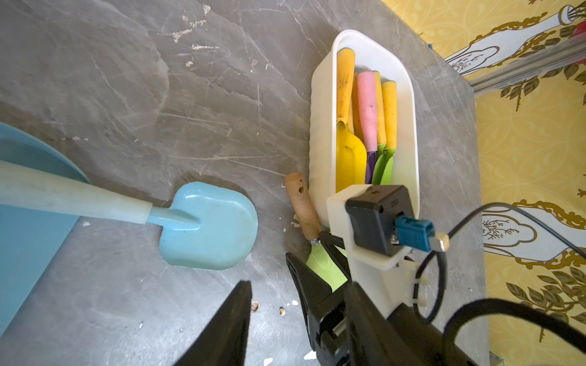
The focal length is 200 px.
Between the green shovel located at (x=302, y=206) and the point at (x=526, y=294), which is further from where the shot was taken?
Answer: the point at (x=526, y=294)
